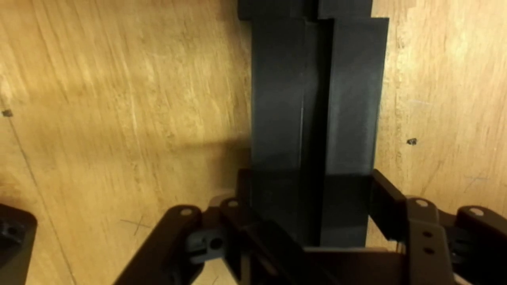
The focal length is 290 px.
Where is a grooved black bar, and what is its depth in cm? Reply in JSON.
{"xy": [359, 38], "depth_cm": 12.9}
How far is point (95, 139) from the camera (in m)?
0.170
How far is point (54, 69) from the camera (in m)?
0.157
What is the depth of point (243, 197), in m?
0.128
